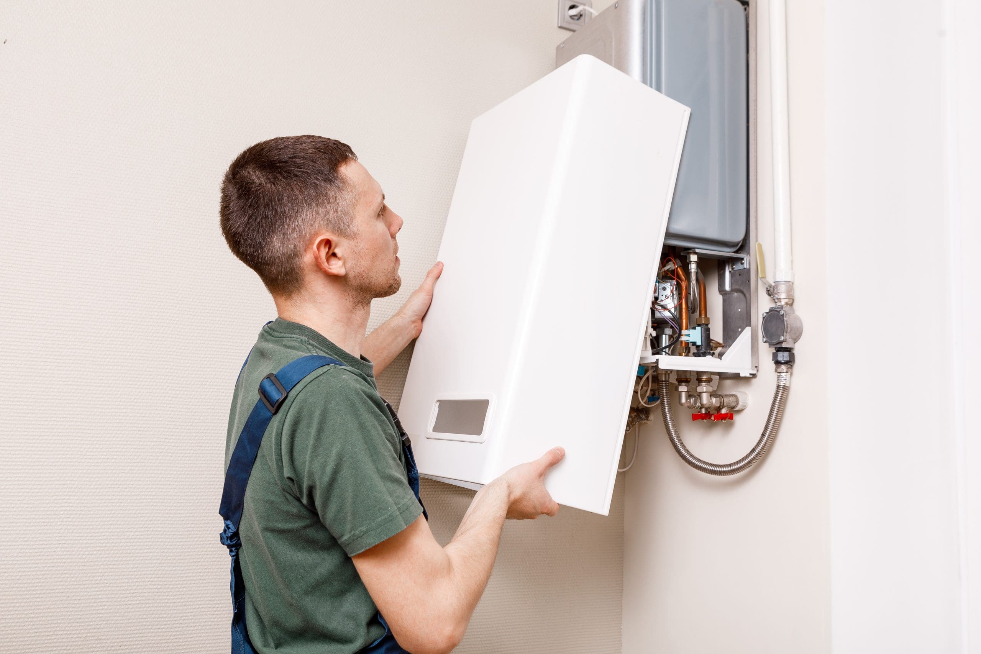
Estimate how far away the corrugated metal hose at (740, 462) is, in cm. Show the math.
Edges: (660, 405), (785, 405)
True size ≈ 23.3 cm
Size in the image = 785 - 660 = 125 px
Focal length ≈ 690 px
Distance from the camera = focal length · true size / size in the image = 690 · 23.3 / 125 = 128.6 cm
